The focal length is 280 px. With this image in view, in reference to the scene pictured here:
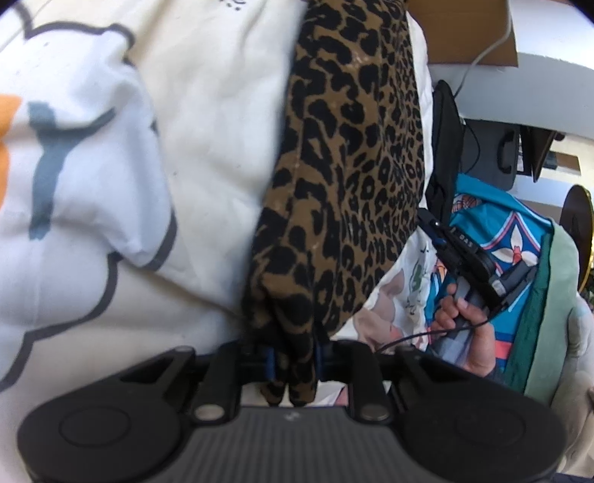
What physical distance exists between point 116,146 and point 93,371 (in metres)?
0.078

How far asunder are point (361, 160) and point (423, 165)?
0.729ft

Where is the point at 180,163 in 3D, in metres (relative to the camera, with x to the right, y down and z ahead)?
(-0.045, -0.031, 0.099)

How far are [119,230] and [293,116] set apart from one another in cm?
10.4

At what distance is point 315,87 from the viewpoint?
0.468 ft

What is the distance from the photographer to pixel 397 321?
407mm

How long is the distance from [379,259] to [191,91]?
21.0 cm

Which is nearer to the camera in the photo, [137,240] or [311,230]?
[137,240]

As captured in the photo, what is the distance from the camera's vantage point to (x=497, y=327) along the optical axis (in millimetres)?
510

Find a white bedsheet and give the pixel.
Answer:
(204, 121)

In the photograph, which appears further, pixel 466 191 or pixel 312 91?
pixel 466 191

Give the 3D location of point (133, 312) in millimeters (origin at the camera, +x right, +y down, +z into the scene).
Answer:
(-60, 25, 87)

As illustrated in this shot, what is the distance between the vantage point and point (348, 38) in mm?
144

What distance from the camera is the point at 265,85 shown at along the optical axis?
0.431 feet

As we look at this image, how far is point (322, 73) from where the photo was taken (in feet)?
0.467

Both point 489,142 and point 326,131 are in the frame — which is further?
point 489,142

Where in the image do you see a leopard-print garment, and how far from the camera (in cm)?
[352, 177], 19.5 cm

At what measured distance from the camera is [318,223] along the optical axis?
0.140 meters

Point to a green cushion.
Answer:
[552, 299]

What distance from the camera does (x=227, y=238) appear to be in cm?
11.8
